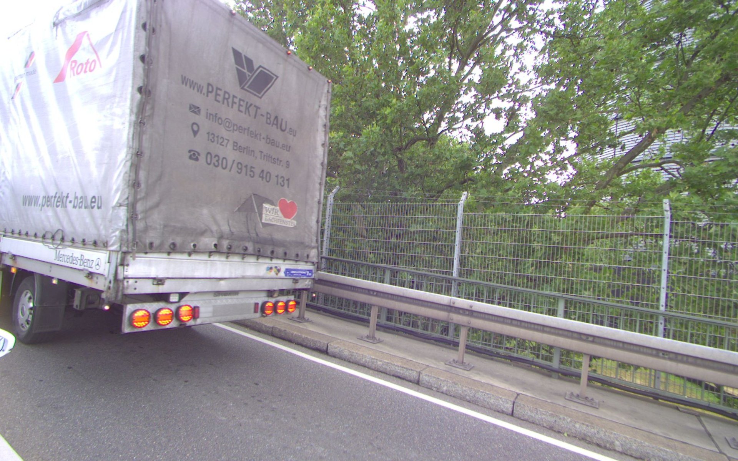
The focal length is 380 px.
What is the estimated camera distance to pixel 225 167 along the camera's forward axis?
11.3ft

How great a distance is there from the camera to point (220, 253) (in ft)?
10.9

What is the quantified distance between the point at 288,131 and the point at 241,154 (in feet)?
2.23

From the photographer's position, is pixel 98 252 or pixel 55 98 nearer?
pixel 98 252

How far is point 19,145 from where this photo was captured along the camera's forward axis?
12.5ft

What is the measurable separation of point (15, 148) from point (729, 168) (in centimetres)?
906

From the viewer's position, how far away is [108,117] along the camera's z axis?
2.86 metres

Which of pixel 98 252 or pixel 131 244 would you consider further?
pixel 98 252

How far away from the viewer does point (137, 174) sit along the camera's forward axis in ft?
8.87

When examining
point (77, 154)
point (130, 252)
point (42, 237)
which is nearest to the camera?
point (130, 252)

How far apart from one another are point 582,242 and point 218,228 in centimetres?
515

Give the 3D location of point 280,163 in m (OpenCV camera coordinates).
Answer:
(-0.95, -0.79, 4.01)

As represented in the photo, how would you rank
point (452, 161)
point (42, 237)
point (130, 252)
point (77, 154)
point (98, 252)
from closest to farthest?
point (130, 252)
point (98, 252)
point (77, 154)
point (42, 237)
point (452, 161)

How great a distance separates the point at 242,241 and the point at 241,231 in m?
0.11

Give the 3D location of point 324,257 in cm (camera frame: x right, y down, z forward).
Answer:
(-54, 20, 453)

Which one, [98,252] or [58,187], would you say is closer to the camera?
[98,252]

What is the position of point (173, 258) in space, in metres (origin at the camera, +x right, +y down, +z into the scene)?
(-1.55, 0.13, 2.98)

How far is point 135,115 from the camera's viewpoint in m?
2.68

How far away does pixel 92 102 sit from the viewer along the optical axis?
9.90ft

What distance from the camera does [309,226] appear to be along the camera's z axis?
14.4 ft

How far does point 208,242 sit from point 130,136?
3.14ft

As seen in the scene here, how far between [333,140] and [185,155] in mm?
1913

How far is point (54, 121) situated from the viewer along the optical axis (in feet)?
11.5
